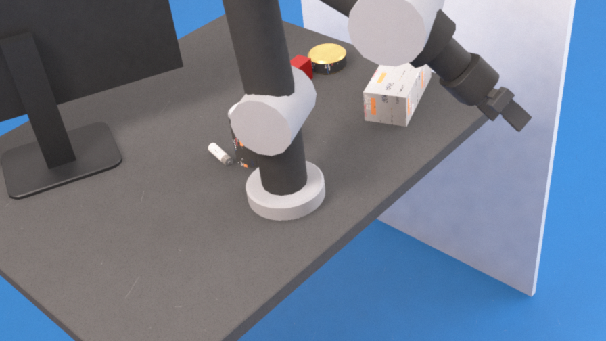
Input: What's the distance from my viewpoint to the battery at (220,154)? In m, please. Digits only.
Output: 1.43
Input: Can you tell how far the monitor at (70,68) is from the camera? In m, please. Digits only.
Output: 1.39
Input: Please determine how far apart the can at (327,59) and the spot at (394,121) are. In m, please. Digits only.
Output: 0.25
Input: How far does the spot at (394,121) lie from the point of view of this shot? In m, please. Digits only.
Output: 1.47
Input: Which is farther from the spot the photo was taken from, the spot at (271,177) or the spot at (167,93)?
Output: spot at (167,93)
Input: Please tell me whether the can at (327,59) or the spot at (275,308) is farther from the camera.
Output: spot at (275,308)
